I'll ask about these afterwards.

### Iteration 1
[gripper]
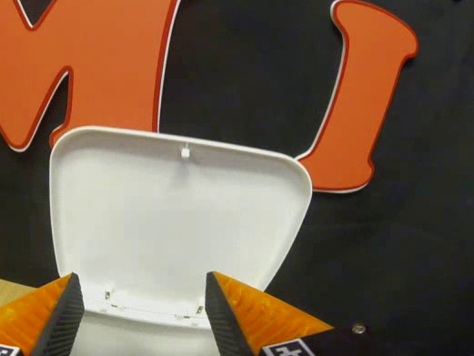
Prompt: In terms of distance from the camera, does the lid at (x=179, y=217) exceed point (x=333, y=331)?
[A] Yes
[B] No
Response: A


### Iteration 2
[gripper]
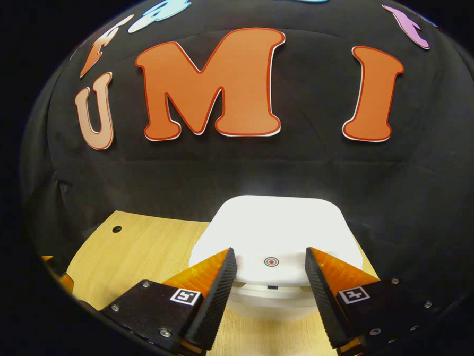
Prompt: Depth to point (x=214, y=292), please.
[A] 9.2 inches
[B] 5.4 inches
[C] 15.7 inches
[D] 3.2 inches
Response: D

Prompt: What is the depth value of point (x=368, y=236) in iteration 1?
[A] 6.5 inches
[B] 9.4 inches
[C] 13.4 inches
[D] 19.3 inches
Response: D

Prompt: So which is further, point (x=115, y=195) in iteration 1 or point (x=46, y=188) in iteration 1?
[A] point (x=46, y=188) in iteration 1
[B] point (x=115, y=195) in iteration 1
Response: A

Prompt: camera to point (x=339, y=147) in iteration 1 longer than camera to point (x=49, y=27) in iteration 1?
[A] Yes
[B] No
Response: A

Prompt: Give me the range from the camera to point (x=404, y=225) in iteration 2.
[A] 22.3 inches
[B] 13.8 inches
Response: B

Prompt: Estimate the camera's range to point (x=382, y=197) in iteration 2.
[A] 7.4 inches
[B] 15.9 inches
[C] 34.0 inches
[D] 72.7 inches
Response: B

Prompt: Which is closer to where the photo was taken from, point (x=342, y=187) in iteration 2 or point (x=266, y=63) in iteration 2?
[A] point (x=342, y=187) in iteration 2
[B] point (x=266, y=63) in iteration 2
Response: B

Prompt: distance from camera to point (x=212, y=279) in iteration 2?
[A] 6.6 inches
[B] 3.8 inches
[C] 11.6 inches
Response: B

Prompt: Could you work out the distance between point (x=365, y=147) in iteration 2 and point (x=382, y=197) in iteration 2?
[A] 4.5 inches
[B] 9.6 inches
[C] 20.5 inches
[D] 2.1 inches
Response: B

